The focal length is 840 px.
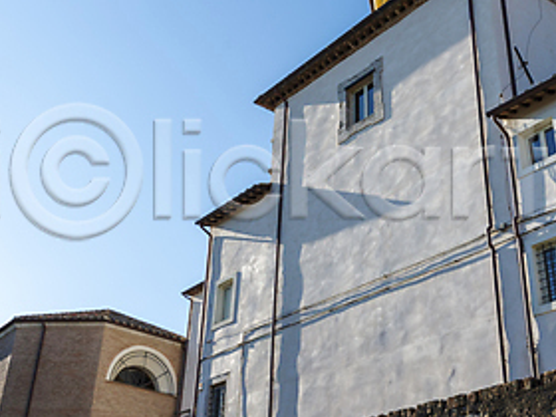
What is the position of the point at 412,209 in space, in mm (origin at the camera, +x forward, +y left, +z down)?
(13555, -2148, 10)

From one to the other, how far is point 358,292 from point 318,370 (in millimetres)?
1477

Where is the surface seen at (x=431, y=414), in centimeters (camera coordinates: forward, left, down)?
(890, -160, 214)

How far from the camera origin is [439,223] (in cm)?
1295

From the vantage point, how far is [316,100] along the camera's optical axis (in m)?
17.1

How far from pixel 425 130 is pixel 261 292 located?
4657 mm

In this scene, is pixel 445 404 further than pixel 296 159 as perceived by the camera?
No

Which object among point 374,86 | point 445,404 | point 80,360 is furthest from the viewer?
point 80,360

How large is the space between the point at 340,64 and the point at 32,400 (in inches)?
604

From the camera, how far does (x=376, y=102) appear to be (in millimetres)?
15336

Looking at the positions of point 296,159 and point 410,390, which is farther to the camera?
point 296,159

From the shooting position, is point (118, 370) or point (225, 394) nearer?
point (225, 394)

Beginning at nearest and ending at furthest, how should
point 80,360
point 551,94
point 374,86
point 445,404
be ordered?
point 445,404 < point 551,94 < point 374,86 < point 80,360

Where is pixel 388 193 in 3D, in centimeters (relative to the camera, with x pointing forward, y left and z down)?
(1415, -185, -26)

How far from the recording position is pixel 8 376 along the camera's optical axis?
26258 mm

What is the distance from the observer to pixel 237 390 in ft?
51.8

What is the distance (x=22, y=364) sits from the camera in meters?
26.5

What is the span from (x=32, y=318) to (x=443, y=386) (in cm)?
1859

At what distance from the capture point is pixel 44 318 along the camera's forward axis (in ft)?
89.2

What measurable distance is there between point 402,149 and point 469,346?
154 inches

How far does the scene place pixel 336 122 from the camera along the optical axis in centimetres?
1617

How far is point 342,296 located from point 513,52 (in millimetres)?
4841

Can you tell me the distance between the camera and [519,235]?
11.6 meters
